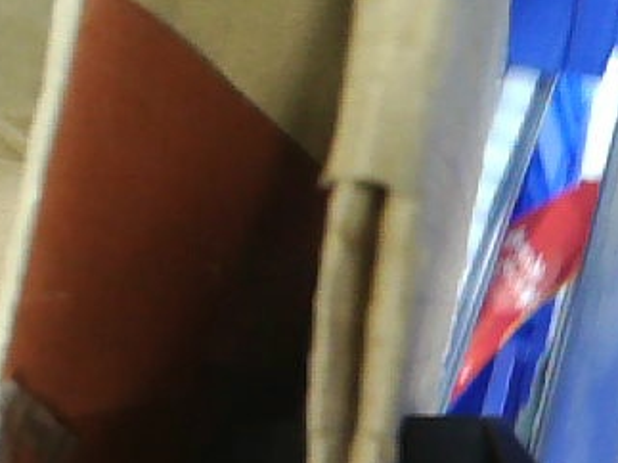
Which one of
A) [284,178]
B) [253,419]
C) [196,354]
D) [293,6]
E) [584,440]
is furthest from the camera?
[584,440]

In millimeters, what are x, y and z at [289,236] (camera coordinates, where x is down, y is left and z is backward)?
(1, 4, -177)

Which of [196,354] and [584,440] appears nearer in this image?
[196,354]

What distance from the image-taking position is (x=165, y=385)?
0.13 metres

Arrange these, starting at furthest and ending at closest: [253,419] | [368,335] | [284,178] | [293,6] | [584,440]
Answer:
[584,440] → [293,6] → [284,178] → [253,419] → [368,335]

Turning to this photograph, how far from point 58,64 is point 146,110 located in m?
0.01

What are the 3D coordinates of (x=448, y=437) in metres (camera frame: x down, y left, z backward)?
(0.022, -0.015, -0.101)

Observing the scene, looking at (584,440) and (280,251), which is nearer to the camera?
(280,251)

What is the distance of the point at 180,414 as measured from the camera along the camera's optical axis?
141 mm

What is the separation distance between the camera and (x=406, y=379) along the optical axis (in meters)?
0.08

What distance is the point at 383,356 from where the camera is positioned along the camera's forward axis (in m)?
0.08

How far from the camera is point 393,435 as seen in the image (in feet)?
0.26

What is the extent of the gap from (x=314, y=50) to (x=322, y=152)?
0.04 meters

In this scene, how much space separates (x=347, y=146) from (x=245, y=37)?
208mm

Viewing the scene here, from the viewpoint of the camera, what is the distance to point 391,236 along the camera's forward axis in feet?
0.26

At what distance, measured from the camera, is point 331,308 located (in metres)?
0.08

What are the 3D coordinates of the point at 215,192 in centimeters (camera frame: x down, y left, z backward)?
(-0.6, 1.4, -13.8)

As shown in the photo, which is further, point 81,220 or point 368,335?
point 81,220

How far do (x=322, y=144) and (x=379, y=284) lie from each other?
0.18m

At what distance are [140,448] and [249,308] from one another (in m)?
0.04

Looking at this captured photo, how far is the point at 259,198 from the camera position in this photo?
6.36 inches

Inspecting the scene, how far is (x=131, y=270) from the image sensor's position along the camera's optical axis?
117mm

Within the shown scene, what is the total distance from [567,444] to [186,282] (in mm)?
307
